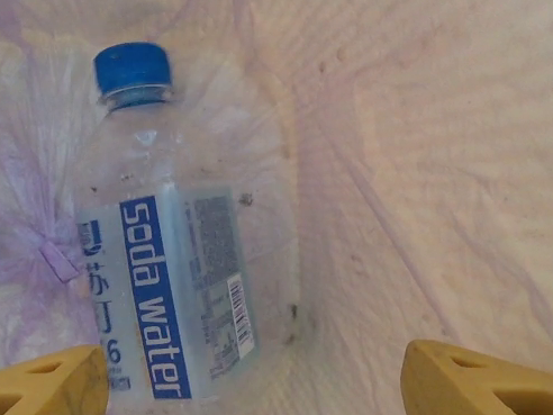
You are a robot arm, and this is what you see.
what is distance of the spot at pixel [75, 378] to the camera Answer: 7.8 centimeters
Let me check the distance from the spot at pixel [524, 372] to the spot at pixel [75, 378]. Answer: 7.8 centimeters
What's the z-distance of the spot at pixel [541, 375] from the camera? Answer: 7.6 centimeters
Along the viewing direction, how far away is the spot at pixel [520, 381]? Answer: 7.5 centimeters
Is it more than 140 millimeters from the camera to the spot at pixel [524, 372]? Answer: No
